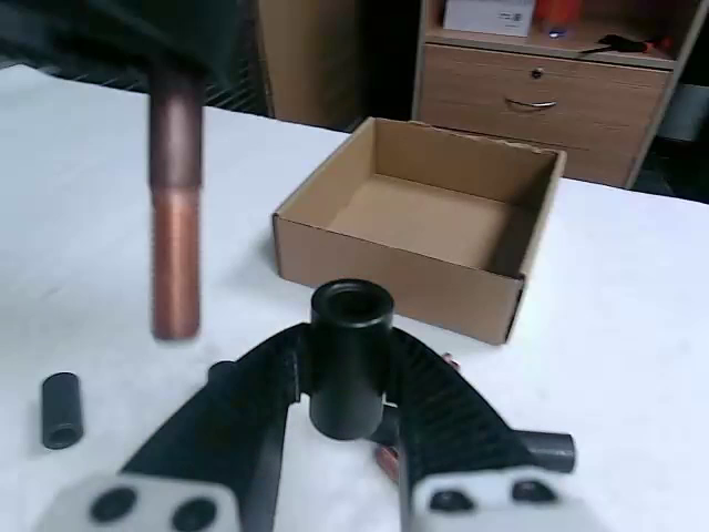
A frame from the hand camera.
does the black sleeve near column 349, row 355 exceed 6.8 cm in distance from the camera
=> yes
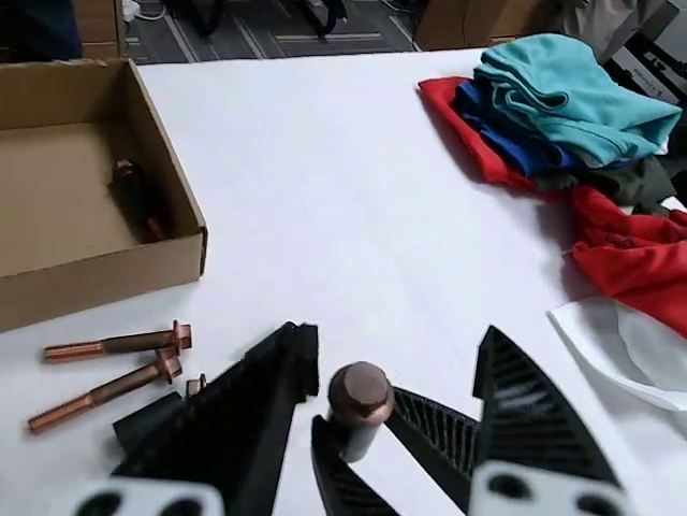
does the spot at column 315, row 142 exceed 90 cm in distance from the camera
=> no
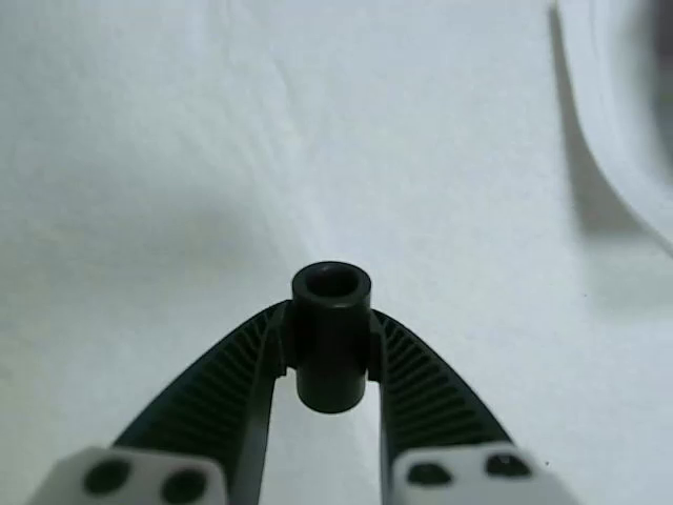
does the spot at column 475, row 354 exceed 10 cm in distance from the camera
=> yes
